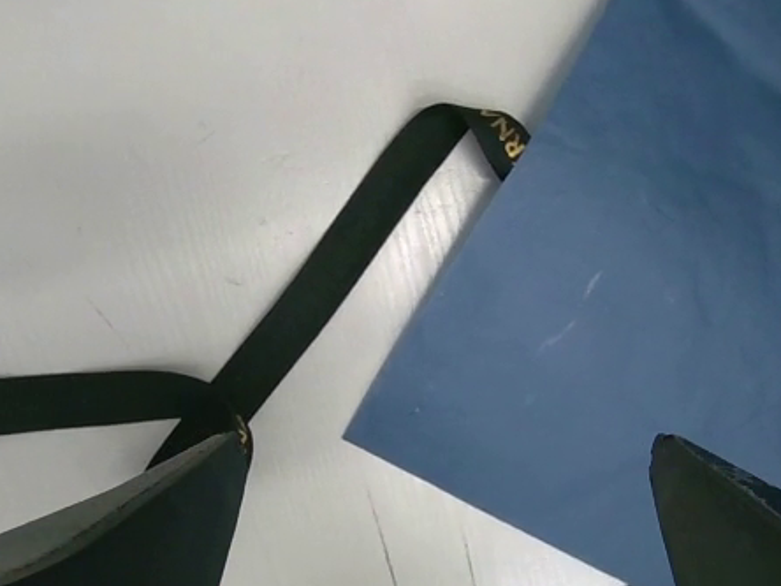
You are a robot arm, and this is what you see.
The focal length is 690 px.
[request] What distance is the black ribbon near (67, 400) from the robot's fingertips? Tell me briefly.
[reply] 8.6 inches, roughly.
